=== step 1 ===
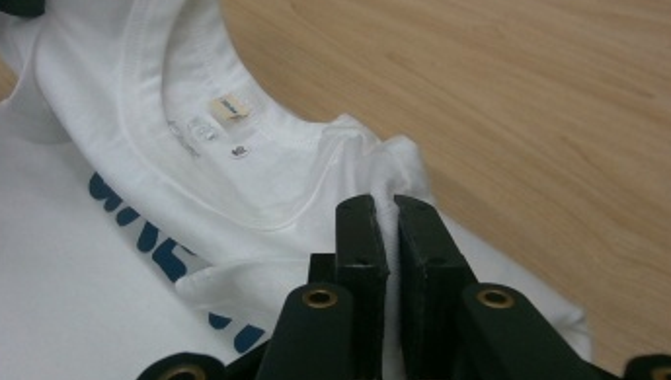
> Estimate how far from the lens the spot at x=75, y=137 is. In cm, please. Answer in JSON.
{"estimate_cm": 18.2}
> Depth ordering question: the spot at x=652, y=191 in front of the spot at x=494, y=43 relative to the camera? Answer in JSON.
{"estimate": true}
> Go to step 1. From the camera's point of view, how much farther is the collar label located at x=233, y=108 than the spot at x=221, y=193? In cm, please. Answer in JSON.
{"estimate_cm": 2.6}
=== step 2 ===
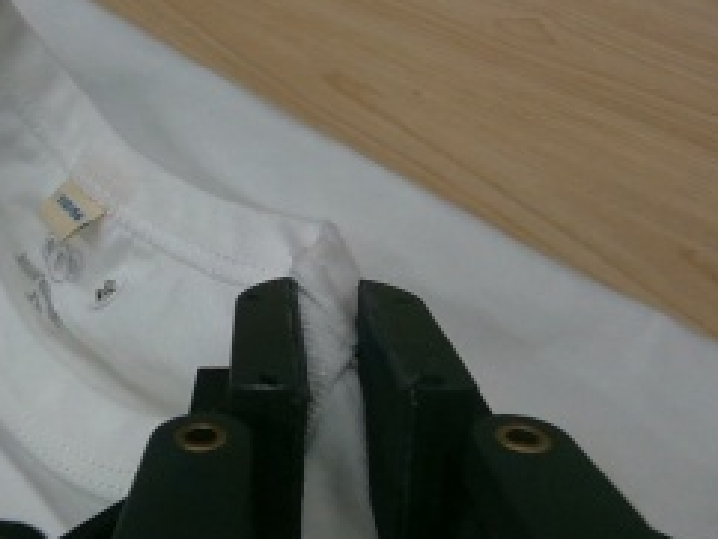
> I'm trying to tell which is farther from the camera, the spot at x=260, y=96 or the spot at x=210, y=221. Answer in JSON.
{"estimate": "spot at x=260, y=96"}
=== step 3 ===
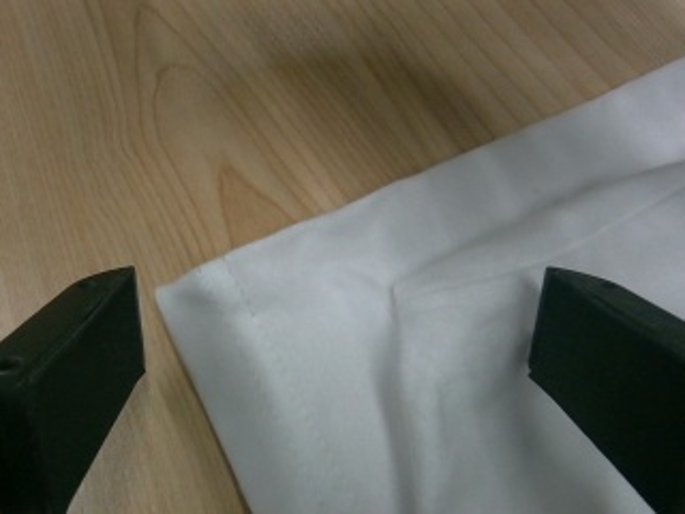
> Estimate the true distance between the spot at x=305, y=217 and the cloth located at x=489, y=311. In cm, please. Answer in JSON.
{"estimate_cm": 5.3}
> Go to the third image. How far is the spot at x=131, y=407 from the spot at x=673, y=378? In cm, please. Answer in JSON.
{"estimate_cm": 10.0}
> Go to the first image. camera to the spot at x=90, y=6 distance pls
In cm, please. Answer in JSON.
{"estimate_cm": 19.1}
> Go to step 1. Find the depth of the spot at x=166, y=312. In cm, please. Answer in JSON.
{"estimate_cm": 19.0}
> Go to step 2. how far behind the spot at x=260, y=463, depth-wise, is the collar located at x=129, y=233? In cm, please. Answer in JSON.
{"estimate_cm": 7.1}
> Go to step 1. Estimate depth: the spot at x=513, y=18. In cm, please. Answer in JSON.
{"estimate_cm": 28.1}
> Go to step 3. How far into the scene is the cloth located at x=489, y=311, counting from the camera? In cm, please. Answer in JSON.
{"estimate_cm": 12.0}
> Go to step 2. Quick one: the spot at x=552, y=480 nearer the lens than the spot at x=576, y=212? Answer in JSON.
{"estimate": true}
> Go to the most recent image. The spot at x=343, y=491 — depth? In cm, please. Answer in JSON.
{"estimate_cm": 10.0}
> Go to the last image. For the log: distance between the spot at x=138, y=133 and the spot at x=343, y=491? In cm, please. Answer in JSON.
{"estimate_cm": 10.8}
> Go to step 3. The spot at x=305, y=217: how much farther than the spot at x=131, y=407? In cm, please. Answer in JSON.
{"estimate_cm": 2.3}
